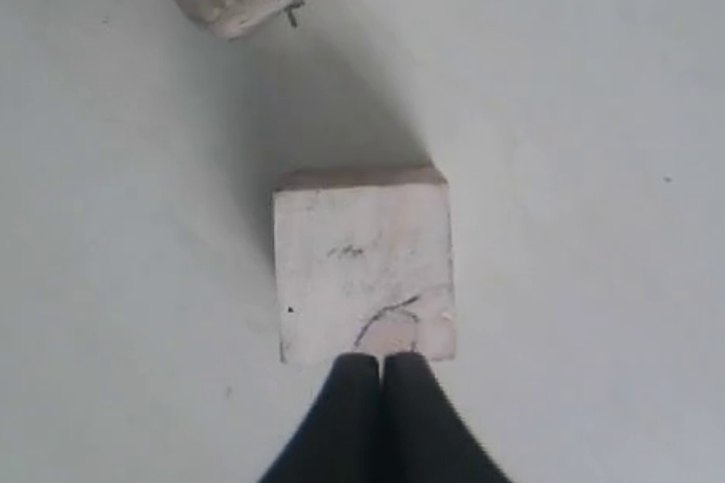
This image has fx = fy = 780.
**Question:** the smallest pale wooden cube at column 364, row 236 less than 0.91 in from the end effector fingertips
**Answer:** no

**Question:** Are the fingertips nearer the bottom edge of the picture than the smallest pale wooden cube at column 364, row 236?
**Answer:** yes

